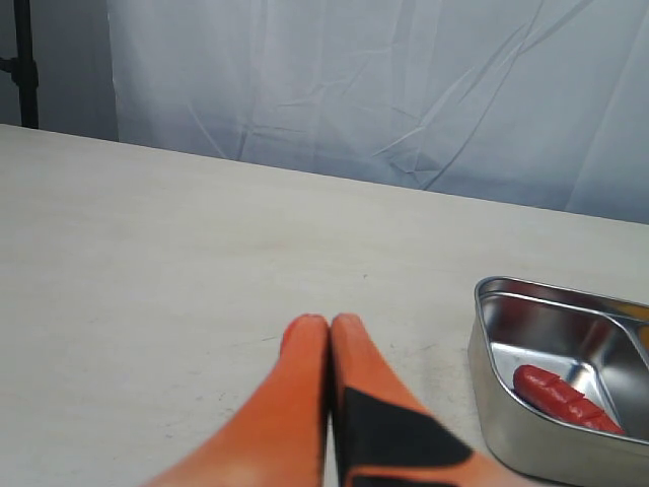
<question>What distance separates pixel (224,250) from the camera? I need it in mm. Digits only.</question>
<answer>492</answer>
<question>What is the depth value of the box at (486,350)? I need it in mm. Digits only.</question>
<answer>347</answer>
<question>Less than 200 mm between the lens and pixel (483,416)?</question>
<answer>No</answer>
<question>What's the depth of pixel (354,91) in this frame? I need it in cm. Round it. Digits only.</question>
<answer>71</answer>
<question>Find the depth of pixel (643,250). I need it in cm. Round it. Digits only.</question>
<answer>66</answer>
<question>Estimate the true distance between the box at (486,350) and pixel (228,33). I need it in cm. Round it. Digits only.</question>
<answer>54</answer>
